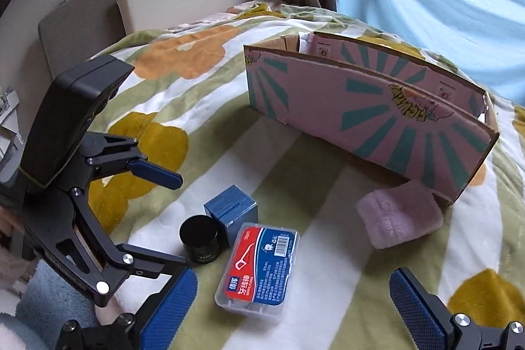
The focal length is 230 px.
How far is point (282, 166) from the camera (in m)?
0.263
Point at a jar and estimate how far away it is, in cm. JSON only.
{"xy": [199, 238], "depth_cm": 18.3}
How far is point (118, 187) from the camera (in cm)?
23.7
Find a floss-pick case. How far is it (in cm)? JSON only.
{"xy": [259, 268], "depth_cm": 16.8}
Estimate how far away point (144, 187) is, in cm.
24.0
